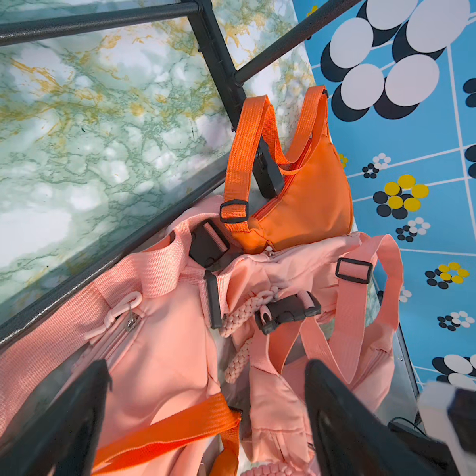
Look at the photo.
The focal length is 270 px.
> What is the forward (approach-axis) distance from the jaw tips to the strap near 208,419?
~7.4 cm
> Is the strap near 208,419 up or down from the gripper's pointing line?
down
